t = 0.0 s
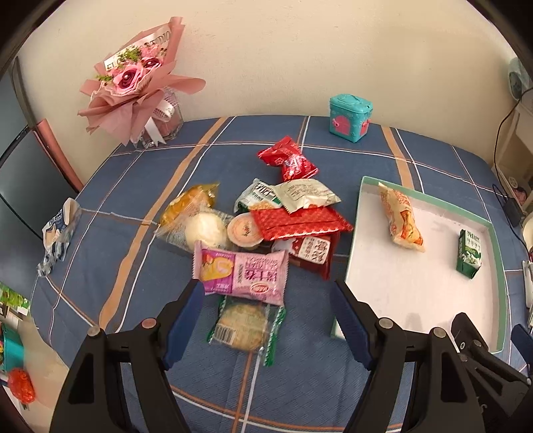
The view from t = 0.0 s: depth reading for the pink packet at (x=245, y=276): 20.6cm
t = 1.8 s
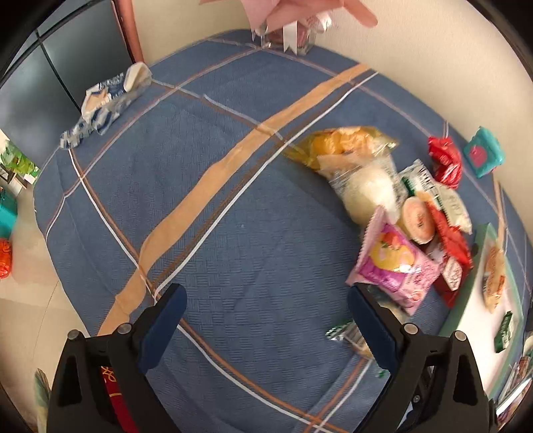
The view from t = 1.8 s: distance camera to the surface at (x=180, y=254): 17.7cm
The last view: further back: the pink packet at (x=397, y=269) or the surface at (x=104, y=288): The surface at (x=104, y=288)
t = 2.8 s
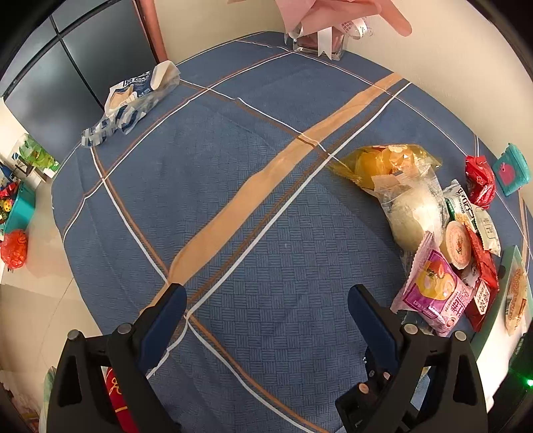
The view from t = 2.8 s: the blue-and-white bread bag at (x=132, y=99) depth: 23.6cm
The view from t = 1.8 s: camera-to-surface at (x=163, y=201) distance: 19.4cm
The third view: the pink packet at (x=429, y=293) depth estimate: 11.1cm
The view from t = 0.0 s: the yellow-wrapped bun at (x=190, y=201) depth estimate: 26.4cm
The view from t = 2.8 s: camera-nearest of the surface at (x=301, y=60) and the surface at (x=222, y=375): The surface at (x=222, y=375)
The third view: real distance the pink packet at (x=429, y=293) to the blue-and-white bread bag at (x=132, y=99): 45.0cm
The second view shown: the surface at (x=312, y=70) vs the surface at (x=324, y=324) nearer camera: The surface at (x=324, y=324)
